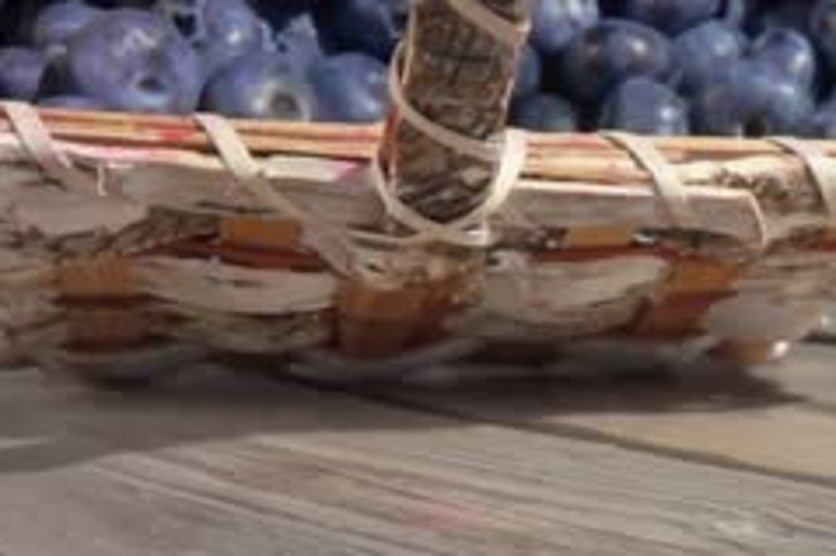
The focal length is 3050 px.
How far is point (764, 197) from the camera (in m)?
0.32
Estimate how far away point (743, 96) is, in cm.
34.9
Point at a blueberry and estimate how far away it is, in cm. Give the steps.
Pixel: (131, 64)
Edge pixels: (54, 61), (201, 75)
Apparent size = √((201 − 54)² + (75 − 61)²) = 148 px
Real size ≈ 1.6 cm
Distance from the camera = focal length × real size / apparent size = 3050 × 1.6 / 148 = 33.0 cm
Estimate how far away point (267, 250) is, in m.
0.32
